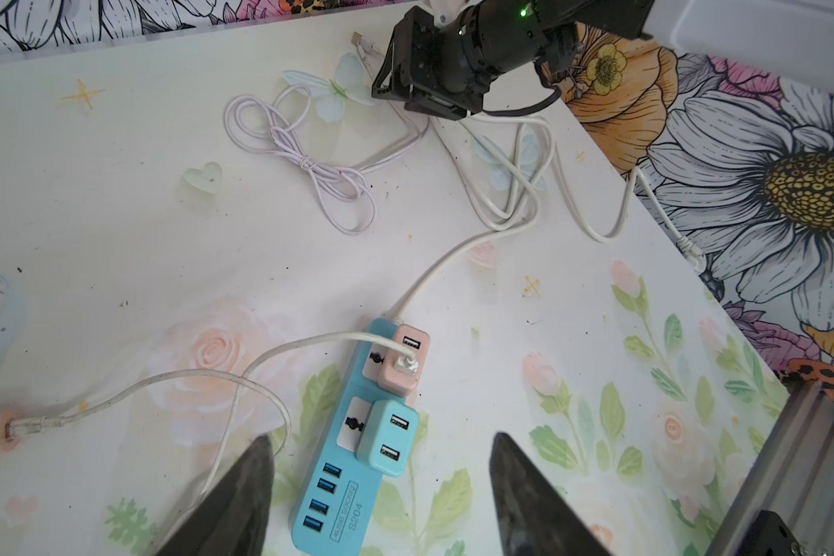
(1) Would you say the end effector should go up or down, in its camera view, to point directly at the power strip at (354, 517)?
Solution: down
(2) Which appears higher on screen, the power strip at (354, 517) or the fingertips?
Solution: the fingertips
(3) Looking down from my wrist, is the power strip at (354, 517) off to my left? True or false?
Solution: true
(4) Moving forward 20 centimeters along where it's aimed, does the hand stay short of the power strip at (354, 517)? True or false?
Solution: false
